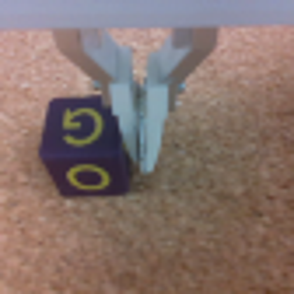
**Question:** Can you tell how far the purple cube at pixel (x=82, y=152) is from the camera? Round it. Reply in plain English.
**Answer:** The purple cube at pixel (x=82, y=152) sits 23 centimeters from the camera.

